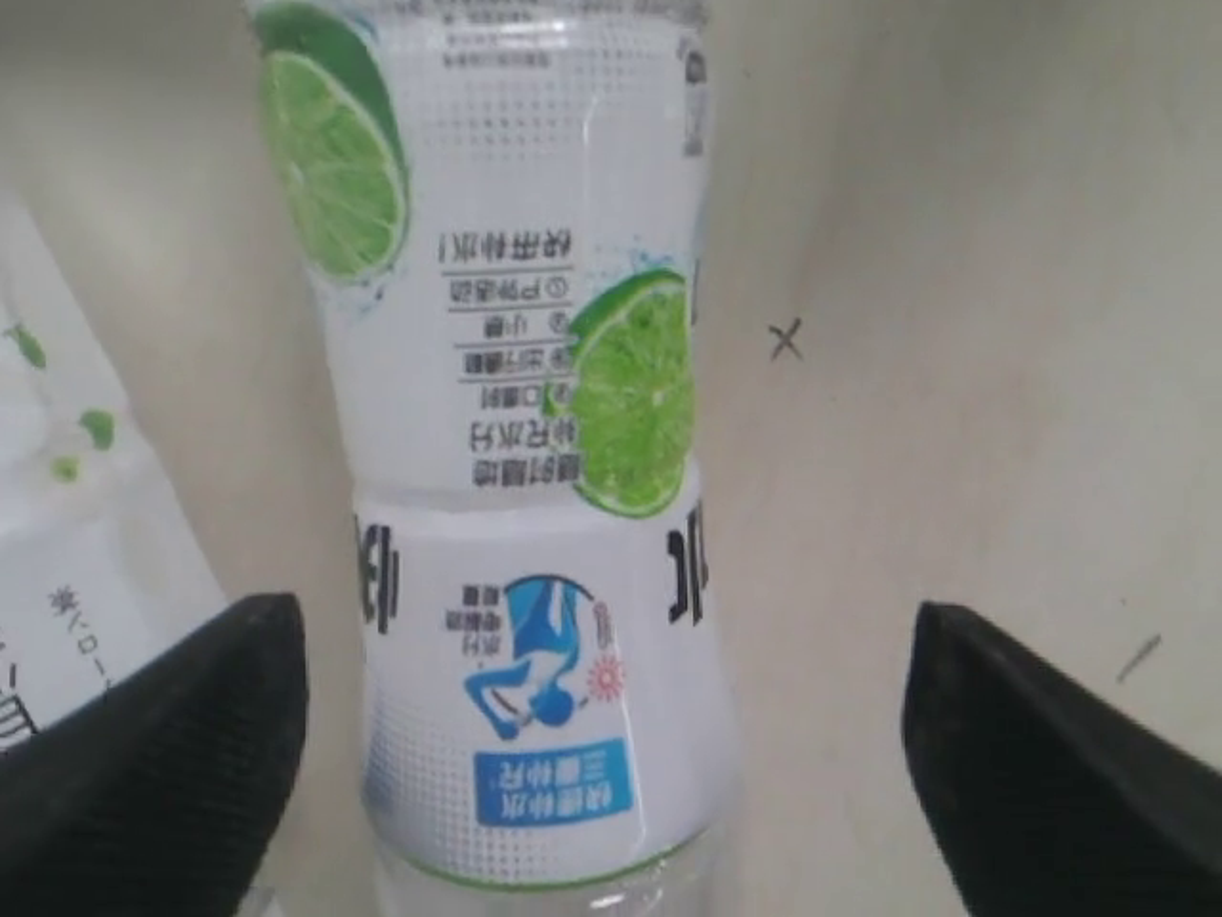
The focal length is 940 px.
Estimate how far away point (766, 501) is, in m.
0.20
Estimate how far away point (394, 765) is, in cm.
14.8
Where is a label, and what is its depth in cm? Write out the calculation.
Position in the image: (554, 736)
Opposite edges: (527, 523), (562, 880)
Apparent size = sqrt((562 - 527)^2 + (880 - 523)^2) = 359 px
True size ≈ 5.4 cm
Depth = focal length * true size / apparent size = 940 * 5.4 / 359 = 14.1 cm
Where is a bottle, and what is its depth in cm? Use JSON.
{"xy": [489, 163], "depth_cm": 12.0}
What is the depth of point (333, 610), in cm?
20.8
